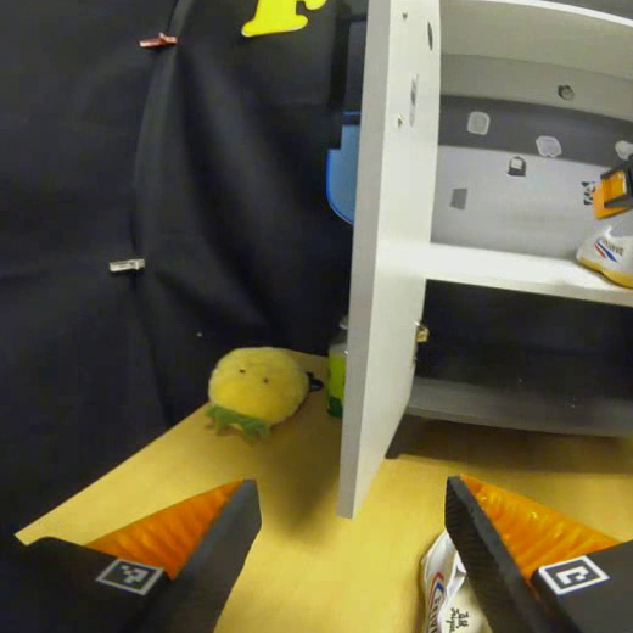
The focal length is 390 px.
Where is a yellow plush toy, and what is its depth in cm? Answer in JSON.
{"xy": [259, 391], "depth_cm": 55.0}
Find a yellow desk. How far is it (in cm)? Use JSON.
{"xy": [303, 592], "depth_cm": 28.5}
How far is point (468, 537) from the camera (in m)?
0.11
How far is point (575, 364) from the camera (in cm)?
58.7
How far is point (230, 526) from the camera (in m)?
0.11
